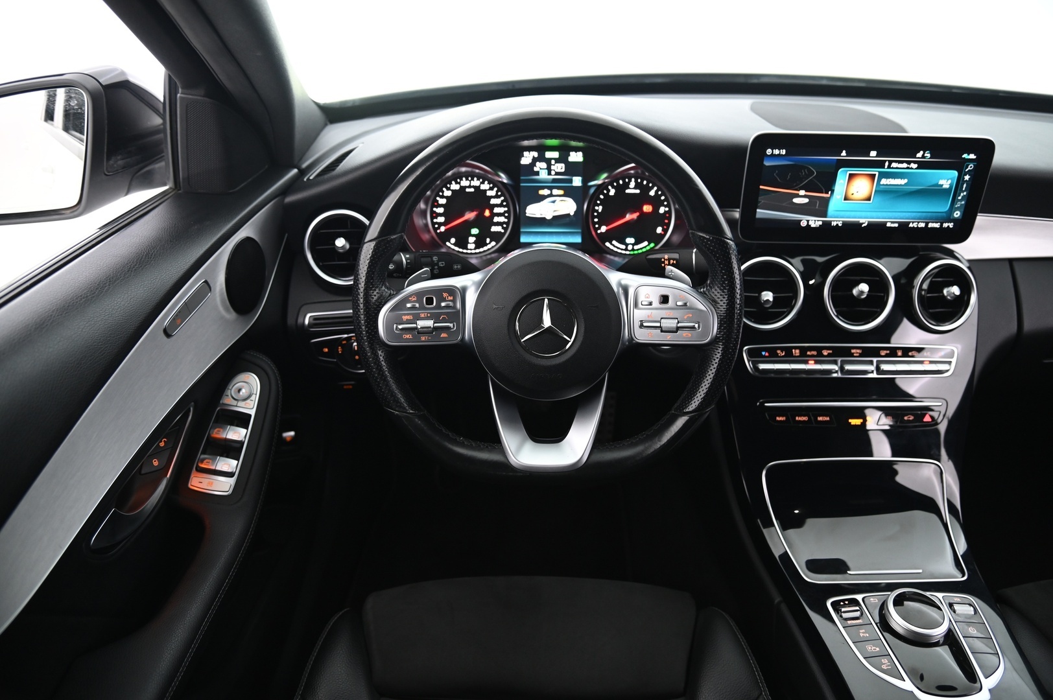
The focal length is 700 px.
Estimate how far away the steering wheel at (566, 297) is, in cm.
70.0
